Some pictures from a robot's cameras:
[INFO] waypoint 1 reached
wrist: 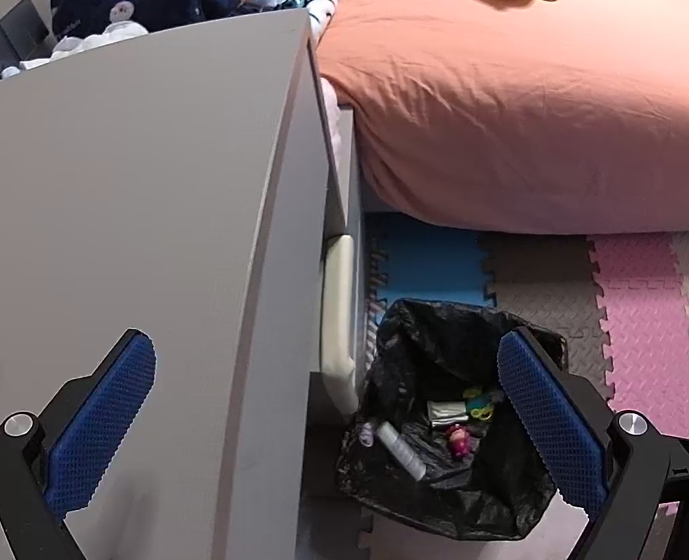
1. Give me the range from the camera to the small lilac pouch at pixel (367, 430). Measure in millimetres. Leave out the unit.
690
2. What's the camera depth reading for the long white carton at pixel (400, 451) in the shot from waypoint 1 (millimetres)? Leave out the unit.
742
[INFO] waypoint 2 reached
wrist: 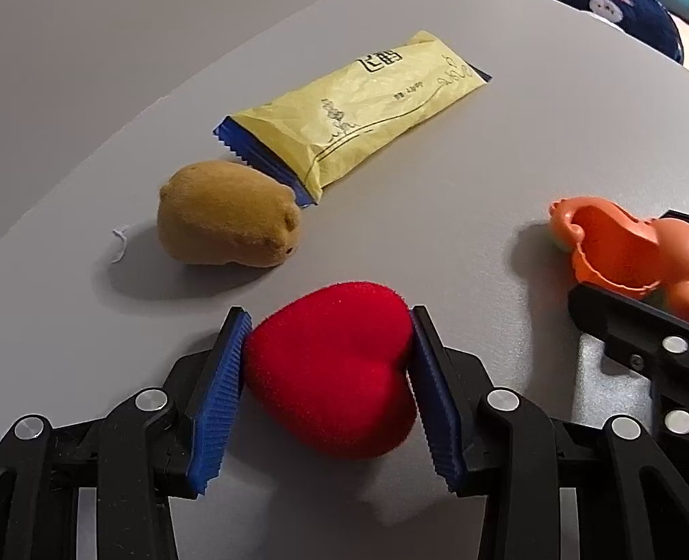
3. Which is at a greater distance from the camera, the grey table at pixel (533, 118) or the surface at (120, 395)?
grey table at pixel (533, 118)
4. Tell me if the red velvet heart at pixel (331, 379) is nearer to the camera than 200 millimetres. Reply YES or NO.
YES.
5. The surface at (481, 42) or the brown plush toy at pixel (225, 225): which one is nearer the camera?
brown plush toy at pixel (225, 225)
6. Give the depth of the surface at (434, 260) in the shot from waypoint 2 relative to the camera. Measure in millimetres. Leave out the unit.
149
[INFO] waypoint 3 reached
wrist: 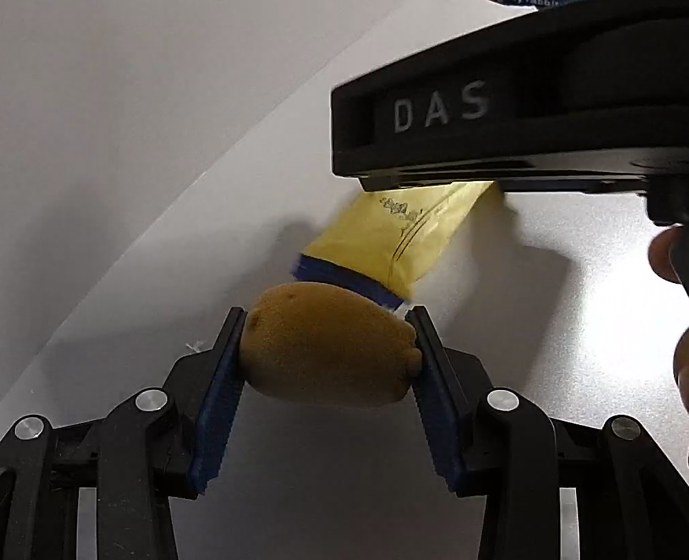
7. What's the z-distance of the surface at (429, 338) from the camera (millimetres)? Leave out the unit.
103
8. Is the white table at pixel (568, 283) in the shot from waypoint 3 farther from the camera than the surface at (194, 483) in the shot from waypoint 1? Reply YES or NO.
YES.
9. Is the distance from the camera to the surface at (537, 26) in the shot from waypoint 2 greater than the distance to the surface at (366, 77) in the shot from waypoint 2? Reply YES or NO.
YES.
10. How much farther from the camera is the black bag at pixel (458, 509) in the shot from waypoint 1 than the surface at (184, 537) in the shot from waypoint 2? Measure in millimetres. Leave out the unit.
527
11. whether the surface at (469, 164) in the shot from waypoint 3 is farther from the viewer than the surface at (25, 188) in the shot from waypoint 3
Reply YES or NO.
NO.
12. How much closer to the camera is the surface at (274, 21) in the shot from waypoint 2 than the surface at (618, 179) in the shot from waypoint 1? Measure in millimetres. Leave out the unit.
546
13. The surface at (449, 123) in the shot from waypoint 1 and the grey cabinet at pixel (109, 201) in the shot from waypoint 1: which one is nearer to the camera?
grey cabinet at pixel (109, 201) in the shot from waypoint 1
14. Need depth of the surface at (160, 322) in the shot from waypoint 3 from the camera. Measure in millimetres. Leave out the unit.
144
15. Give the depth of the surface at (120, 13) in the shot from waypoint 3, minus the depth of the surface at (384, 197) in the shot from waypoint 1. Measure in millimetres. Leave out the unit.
-776
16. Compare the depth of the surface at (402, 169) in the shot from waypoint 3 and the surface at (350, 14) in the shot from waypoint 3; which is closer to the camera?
surface at (402, 169) in the shot from waypoint 3
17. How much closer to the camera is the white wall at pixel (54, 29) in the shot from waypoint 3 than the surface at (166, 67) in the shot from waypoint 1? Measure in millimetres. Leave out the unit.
191
